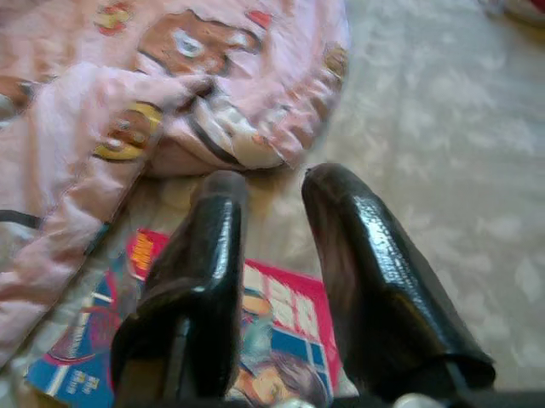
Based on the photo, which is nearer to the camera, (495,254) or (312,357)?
(312,357)

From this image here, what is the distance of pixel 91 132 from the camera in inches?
13.09

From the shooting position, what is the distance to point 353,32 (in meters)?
0.60

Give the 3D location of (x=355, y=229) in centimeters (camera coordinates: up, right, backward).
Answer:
(-0.6, 1.7, -6.7)

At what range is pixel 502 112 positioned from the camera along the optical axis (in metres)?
0.45

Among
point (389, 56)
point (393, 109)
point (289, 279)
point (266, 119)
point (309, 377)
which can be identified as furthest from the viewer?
point (389, 56)

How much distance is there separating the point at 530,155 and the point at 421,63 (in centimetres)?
22.1

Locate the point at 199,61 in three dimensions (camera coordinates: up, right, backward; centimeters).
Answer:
(21.0, -10.8, -52.1)

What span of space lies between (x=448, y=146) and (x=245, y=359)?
0.34 m

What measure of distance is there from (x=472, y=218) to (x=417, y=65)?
0.29 m

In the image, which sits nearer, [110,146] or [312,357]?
[312,357]

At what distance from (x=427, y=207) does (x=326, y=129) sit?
0.501 feet

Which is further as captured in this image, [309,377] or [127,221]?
[127,221]

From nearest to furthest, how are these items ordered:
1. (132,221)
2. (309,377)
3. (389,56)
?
(309,377) < (132,221) < (389,56)

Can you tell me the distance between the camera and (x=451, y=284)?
0.30 m

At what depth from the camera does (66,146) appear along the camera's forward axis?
0.32 meters

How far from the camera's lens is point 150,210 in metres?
0.35

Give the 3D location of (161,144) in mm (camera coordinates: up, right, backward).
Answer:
(56, -111, -346)

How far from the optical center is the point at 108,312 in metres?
0.27

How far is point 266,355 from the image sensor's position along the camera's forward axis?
250 mm

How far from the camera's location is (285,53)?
1.681ft

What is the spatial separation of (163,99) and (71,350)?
240 mm

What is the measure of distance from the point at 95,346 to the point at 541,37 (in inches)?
30.35
